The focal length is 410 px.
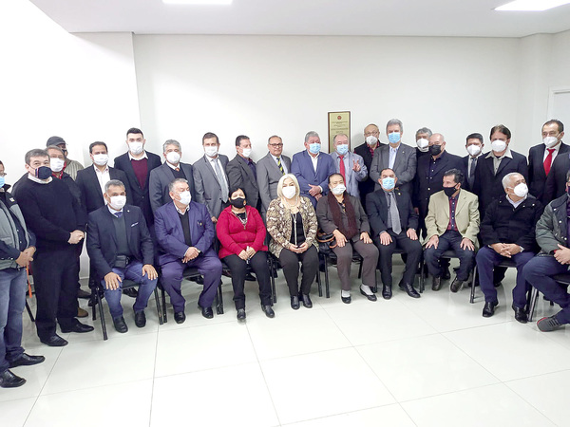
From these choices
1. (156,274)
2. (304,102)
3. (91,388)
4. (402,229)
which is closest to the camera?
(91,388)

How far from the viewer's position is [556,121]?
4172mm

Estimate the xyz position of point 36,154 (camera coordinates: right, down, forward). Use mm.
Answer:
(-2023, -483, 3359)

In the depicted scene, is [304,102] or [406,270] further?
[304,102]

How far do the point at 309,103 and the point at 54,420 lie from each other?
448 cm

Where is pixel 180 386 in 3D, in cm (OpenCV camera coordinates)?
(-75, 123, 294)

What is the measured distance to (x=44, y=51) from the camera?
4805 mm

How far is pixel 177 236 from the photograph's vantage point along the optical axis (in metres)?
4.04

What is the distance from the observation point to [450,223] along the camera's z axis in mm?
4422

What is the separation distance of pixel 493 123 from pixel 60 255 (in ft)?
20.0

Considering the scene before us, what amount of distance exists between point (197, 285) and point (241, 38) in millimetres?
3152

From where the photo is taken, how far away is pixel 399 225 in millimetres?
4551

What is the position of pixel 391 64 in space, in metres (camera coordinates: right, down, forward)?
(1.50, -2.10, 5.80)

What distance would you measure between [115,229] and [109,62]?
2228mm

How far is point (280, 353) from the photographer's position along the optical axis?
334 cm

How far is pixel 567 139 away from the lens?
19.8 feet

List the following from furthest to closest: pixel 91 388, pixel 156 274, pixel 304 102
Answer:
pixel 304 102 → pixel 156 274 → pixel 91 388

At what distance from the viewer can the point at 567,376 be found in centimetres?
292

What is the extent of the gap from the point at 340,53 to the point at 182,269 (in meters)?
3.62

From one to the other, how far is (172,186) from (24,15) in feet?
9.24

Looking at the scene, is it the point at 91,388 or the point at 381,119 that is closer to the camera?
the point at 91,388

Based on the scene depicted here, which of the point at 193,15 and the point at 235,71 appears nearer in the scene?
the point at 193,15

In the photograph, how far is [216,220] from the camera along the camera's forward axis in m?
4.61
